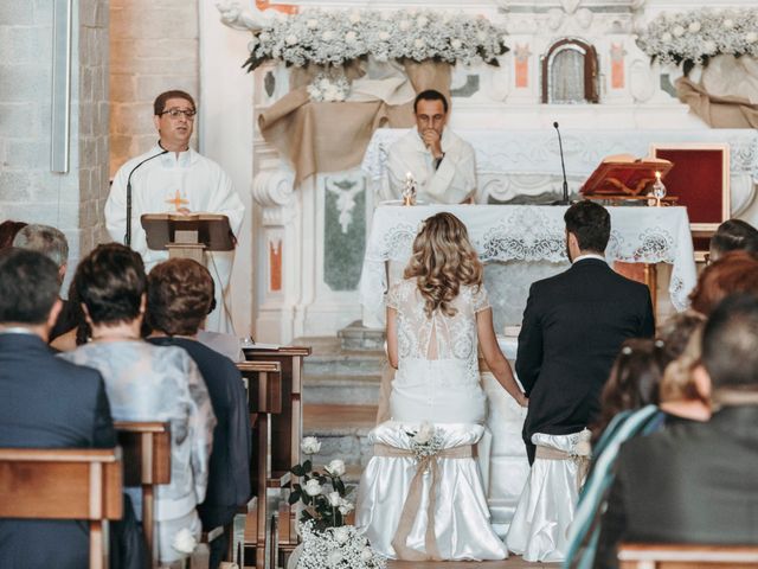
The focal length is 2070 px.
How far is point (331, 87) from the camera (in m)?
14.349
